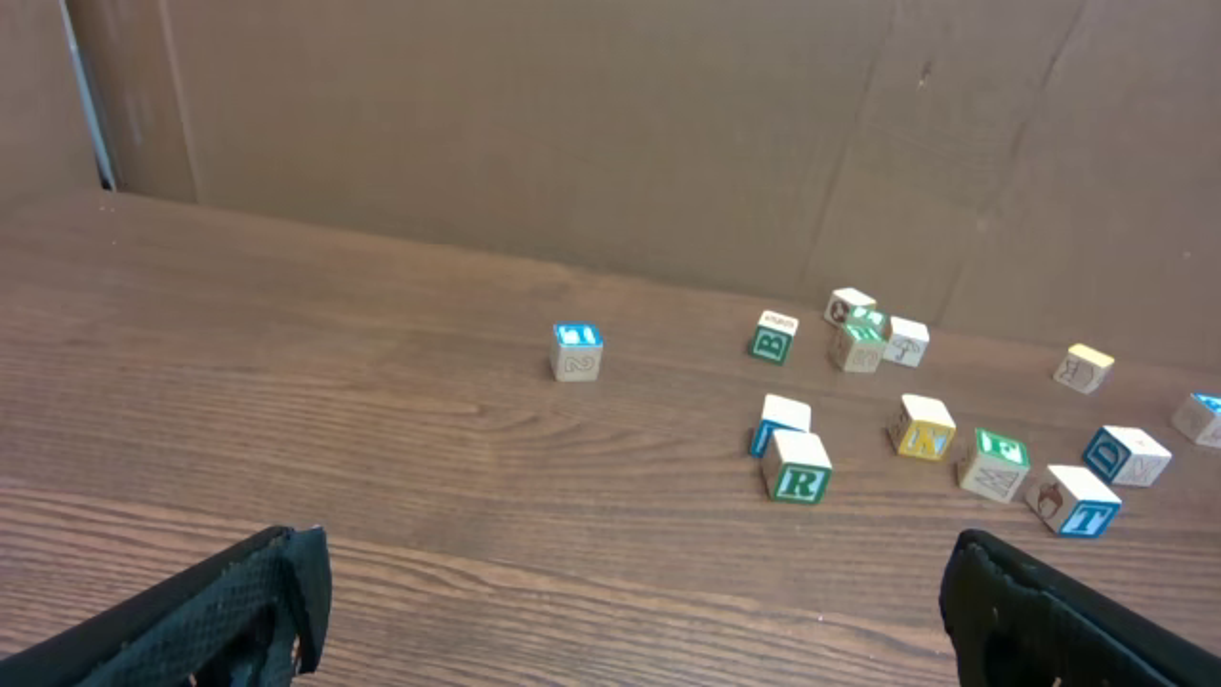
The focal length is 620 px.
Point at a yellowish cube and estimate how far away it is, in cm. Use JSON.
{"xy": [922, 430], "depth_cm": 41.5}
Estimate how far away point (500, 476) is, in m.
0.352
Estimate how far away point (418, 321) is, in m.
0.488
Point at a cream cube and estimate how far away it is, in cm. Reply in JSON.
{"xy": [1082, 371], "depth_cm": 54.1}
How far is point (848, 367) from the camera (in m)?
0.516
